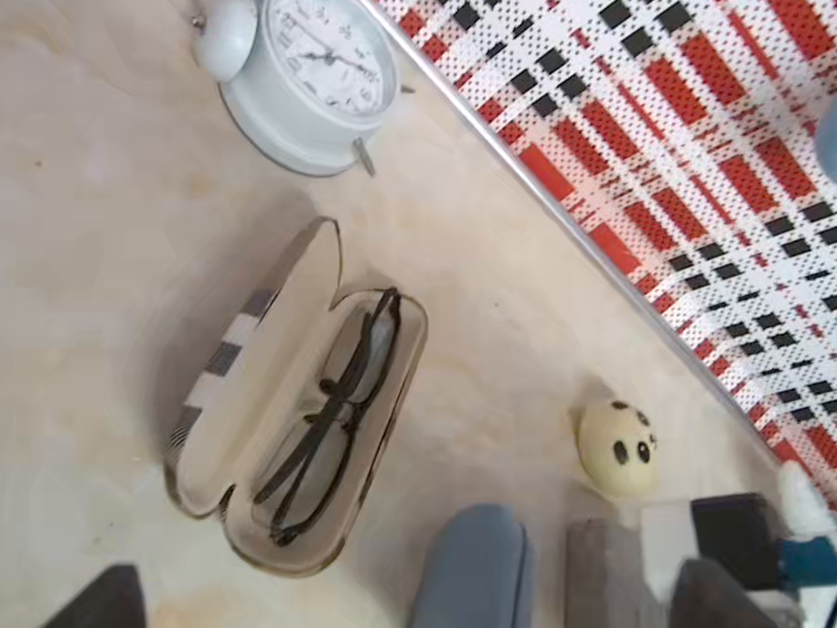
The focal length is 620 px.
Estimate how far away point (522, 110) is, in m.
0.599
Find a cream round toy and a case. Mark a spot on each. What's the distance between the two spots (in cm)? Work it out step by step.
Cream round toy: pixel (618, 444), depth ≈ 46.1 cm
Case: pixel (264, 363), depth ≈ 31.7 cm
Difference across the image ≈ 24.6 cm
Depth difference = 46.1 − 31.7 = 14.4 cm
Distance = √(difference across the image² + depth difference²) = √(24.6² + 14.4²) = 28.5 cm
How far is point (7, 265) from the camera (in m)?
0.274
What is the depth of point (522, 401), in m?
0.462
